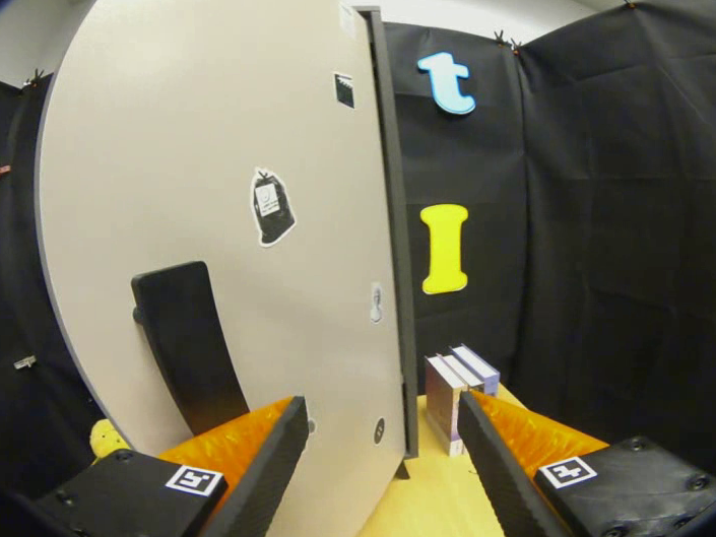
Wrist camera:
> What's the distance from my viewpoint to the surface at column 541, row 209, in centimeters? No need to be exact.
Its depth is about 89cm.
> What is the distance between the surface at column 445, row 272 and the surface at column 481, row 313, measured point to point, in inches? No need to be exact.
That's roughly 8in.
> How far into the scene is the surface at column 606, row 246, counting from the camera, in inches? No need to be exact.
28in, roughly.
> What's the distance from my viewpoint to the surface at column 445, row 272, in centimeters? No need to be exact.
Estimated at 92cm.
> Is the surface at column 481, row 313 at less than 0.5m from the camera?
No.
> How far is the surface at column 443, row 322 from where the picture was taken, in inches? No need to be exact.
The surface at column 443, row 322 sits about 37in away.
